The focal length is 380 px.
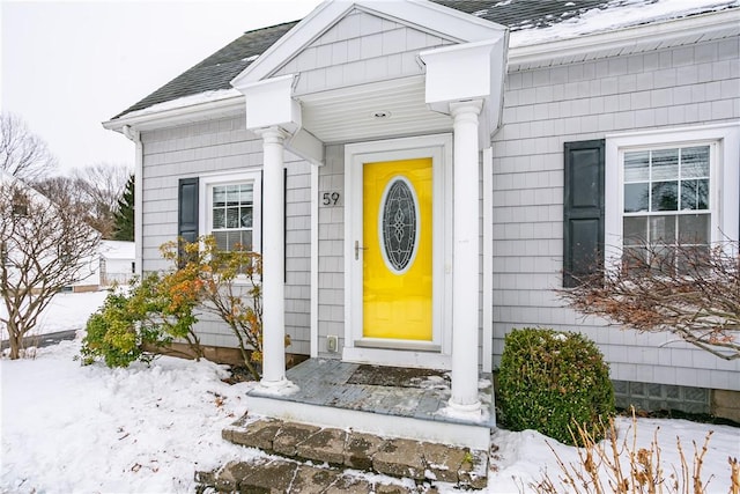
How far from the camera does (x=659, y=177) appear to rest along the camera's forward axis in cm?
343

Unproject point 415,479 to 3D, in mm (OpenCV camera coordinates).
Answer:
(277, 1409, 2299)

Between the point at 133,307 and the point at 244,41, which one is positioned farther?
the point at 244,41

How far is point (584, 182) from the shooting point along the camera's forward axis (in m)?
3.51

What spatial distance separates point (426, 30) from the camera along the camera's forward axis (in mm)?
2551

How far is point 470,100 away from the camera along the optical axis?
2.51 metres

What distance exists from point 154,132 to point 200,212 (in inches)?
56.1

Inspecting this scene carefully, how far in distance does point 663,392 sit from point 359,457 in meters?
2.95

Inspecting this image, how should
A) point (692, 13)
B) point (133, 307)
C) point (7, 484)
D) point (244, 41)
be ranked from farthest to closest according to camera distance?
point (244, 41) > point (133, 307) > point (692, 13) > point (7, 484)

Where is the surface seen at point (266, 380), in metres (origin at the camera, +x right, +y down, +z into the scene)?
(-0.84, 1.08, 3.09)

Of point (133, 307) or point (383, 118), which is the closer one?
point (383, 118)

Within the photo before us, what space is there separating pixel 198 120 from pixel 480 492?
5.09m

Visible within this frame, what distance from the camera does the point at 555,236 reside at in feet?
11.9

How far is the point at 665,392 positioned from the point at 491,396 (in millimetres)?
1837

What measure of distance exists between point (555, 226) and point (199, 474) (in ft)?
11.6

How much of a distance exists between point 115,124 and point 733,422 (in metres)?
7.72

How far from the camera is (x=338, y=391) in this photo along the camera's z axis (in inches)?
121

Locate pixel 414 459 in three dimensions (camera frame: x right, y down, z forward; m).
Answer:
(0.28, 1.33, 2.37)

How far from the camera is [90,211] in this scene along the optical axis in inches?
242

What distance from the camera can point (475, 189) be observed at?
8.46ft

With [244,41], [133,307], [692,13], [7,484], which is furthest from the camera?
[244,41]

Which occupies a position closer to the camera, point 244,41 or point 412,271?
point 412,271

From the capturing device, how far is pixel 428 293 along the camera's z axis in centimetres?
374
